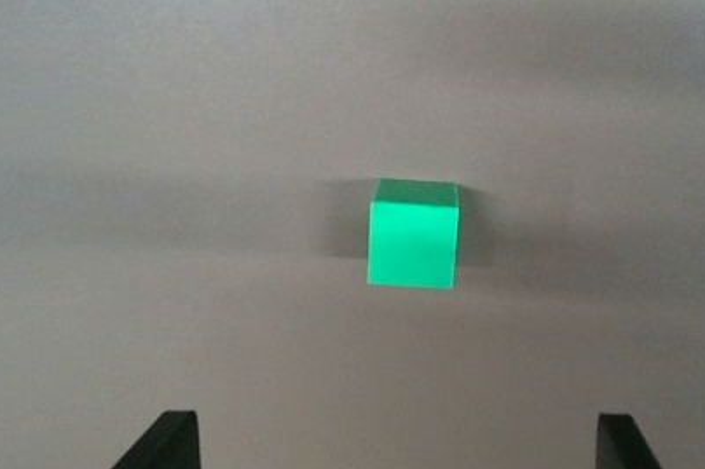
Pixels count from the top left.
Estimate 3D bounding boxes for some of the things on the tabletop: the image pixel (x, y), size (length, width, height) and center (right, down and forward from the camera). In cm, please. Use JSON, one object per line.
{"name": "green cube", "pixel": [414, 225], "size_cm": [3.7, 3.4, 3.7], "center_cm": [2.5, -0.3, 27.9]}

